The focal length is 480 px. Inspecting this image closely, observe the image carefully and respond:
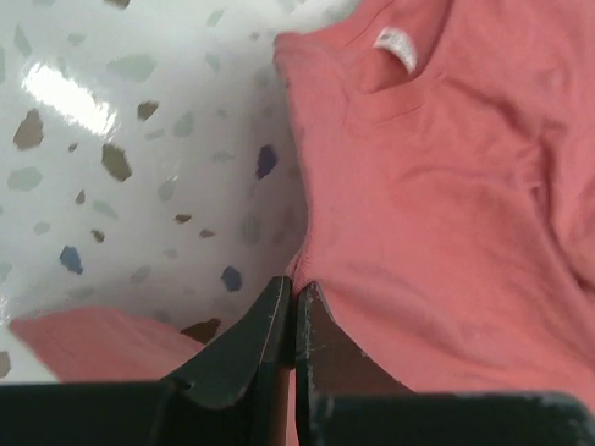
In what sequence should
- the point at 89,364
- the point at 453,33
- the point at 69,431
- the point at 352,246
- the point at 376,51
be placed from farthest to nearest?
the point at 453,33
the point at 376,51
the point at 352,246
the point at 89,364
the point at 69,431

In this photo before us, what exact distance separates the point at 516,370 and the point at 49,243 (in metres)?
0.33

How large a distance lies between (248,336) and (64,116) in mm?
202

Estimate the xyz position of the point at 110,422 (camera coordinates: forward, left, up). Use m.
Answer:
(0.033, 0.013, -0.013)

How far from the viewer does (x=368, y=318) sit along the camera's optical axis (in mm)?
288

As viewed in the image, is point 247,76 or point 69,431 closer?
point 69,431

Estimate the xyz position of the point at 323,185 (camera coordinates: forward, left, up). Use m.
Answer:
(0.240, -0.013, 0.019)

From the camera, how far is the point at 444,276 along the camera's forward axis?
0.33 meters

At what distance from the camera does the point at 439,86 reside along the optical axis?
32.6 centimetres

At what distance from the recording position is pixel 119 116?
0.26 m

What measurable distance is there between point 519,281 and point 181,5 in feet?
1.00

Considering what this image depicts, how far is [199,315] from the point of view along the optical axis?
0.28 metres

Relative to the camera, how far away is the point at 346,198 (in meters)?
0.26

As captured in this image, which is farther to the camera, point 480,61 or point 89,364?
point 480,61

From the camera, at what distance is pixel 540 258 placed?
1.168ft

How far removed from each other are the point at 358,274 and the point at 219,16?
170 mm

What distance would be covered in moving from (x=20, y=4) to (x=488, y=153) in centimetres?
30.3

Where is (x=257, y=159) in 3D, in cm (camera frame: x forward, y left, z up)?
(28.8, 2.4, 3.8)

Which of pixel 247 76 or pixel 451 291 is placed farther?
pixel 451 291

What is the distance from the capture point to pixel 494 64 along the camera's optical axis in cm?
34.2

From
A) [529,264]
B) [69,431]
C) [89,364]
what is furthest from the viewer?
[529,264]

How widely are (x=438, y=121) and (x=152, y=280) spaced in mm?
214

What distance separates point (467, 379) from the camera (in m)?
0.34
